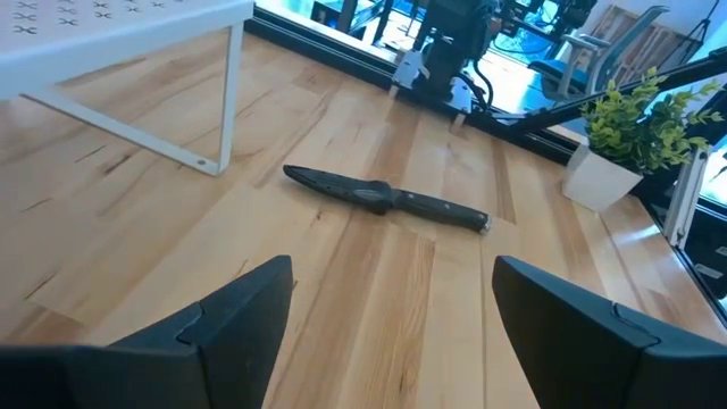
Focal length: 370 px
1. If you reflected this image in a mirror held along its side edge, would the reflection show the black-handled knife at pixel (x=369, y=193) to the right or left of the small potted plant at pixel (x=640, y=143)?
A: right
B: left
A: right
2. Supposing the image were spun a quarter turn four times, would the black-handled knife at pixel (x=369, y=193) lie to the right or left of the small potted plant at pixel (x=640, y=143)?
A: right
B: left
B: left
